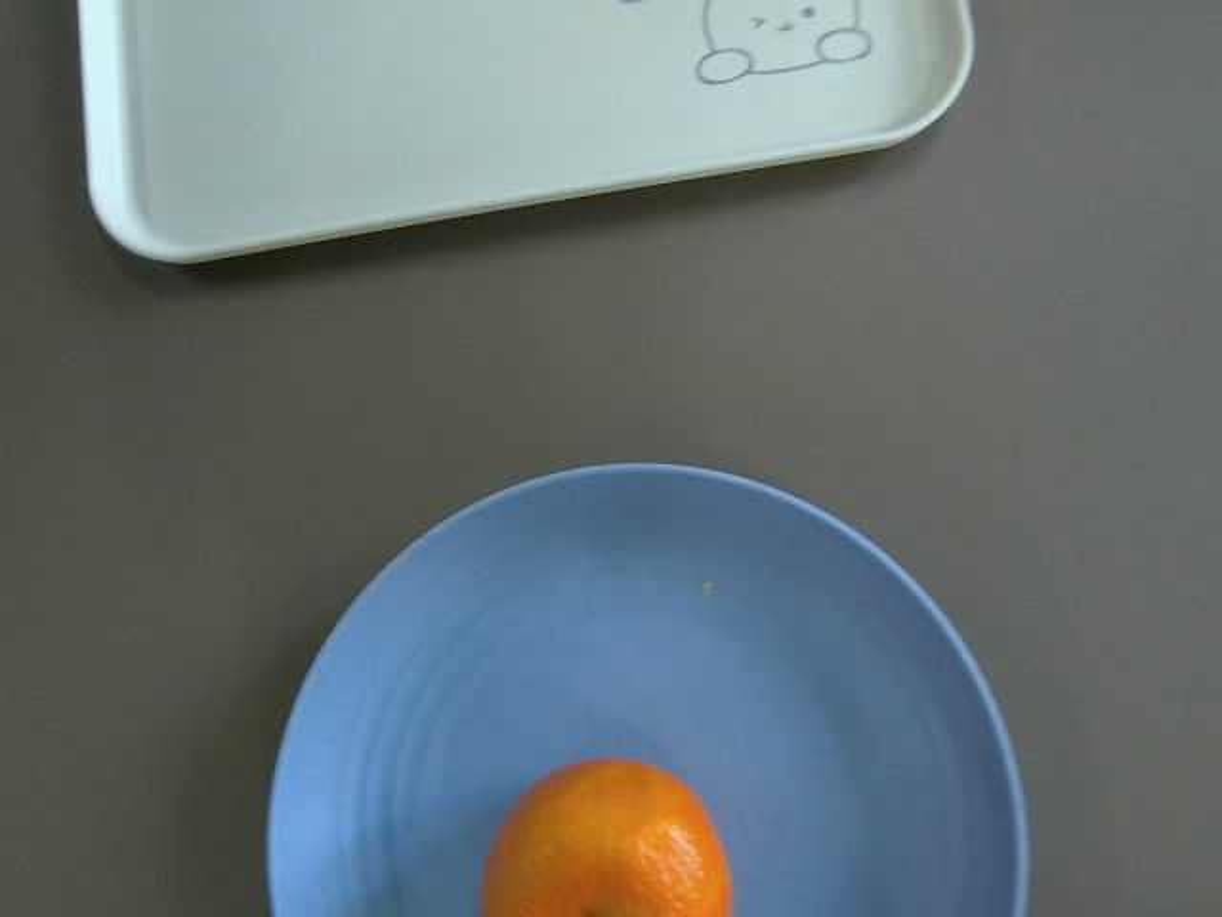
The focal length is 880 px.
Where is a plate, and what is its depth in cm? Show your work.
Pixel: (680, 619)
Edges: (302, 690), (988, 690)
Size in pixels = 988 - 302 = 686 px
True size ~ 20.9 cm
Depth = focal length * true size / size in pixels = 880 * 20.9 / 686 = 26.8 cm
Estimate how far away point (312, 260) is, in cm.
31.8
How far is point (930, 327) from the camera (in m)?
0.299
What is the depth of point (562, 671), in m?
0.294
